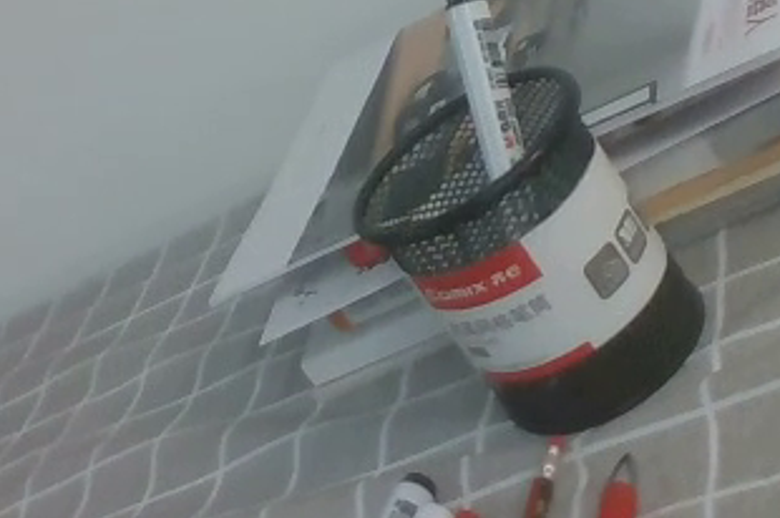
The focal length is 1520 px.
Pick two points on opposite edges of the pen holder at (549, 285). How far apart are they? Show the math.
Actual span ≈ 13.2 cm
Edge pixels: (432, 115), (653, 390)
Span in pixels = √((653 - 432)² + (390 - 115)²) = 353 px
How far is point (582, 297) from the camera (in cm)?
51.0
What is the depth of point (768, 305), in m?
0.52
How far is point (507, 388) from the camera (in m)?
0.54
